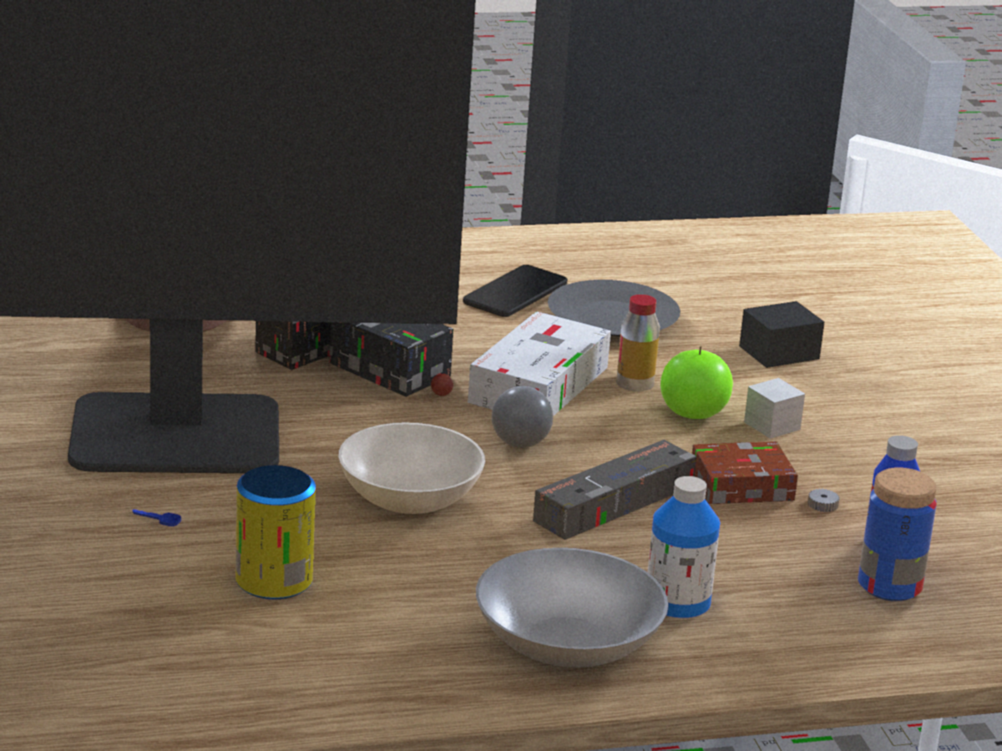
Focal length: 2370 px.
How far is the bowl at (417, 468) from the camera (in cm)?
242.1
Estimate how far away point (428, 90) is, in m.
2.39
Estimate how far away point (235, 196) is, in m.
2.42
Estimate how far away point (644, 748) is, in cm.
372.0
